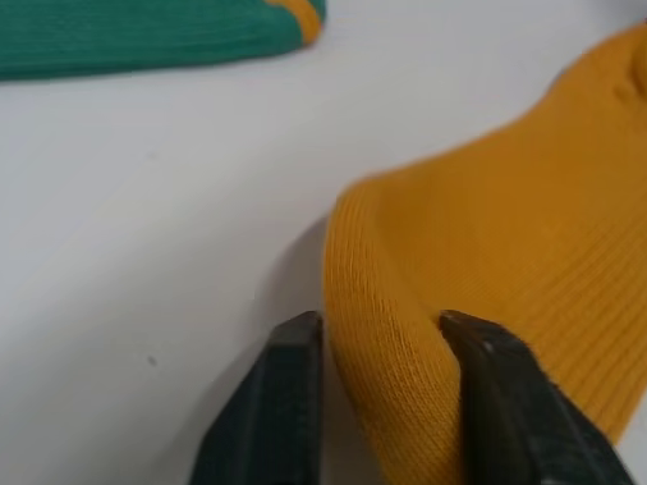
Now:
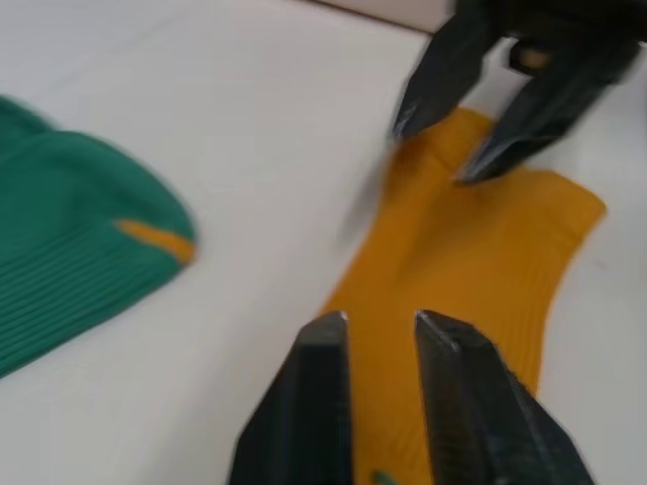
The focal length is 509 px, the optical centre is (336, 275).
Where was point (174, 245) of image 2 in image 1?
[302, 13]
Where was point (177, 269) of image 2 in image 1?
[296, 43]
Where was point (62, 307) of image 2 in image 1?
[152, 27]
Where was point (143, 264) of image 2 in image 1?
[258, 19]
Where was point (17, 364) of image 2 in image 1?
[82, 70]
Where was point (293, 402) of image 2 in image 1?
on the gripper
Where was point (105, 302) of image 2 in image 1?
[204, 43]
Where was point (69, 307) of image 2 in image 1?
[161, 31]
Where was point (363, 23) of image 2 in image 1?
out of view
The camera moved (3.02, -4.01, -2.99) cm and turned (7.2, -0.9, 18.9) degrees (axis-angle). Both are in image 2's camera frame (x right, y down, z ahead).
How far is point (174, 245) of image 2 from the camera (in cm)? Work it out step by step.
In image 1: (302, 13)
Lens distortion: small
With the camera's turn undone = (302, 13) rotated by (-7.2, 0.9, -18.9) degrees = (243, 111)
Parallax in y = 111 − 245 = -134 px
Pixels from centre = 111 − 275 = -164 px
Depth = (focal length × move down − pixels from centre × move ahead) / parallax = (509 × (-4.01) − (-164) × (-2.99)) / (-134) = (-2041.09 − 490.36) / (-134) = -2531.45 / (-134) = 18.9 cm
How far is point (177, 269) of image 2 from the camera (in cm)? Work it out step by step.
In image 1: (296, 43)
Lens distortion: small
With the camera's turn undone = (296, 43) rotated by (-7.2, 0.9, -18.9) degrees = (246, 138)
Parallax in y = 138 − 269 = -131 px
Pixels from centre = 138 − 275 = -137 px
Depth = (focal length × move down − pixels from centre × move ahead) / parallax = (509 × (-4.01) − (-137) × (-2.99)) / (-131) = (-2041.09 − 409.63) / (-131) = -2450.72 / (-131) = 18.7 cm
